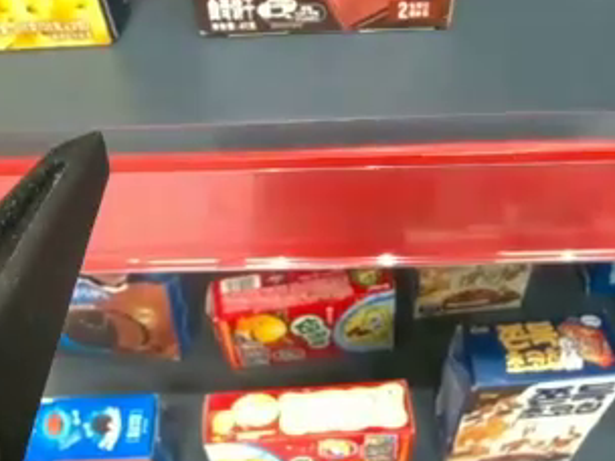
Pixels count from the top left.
The depth at the red rail at [332, 213] is 20.7 centimetres.
Straight-line distance, the red rail at [332, 213] to point [450, 110]: 4.9 centimetres.
The z-distance from the camera to point [464, 83] is 21.5 centimetres.
From the lens, point [450, 110] is about 20.7 centimetres away.
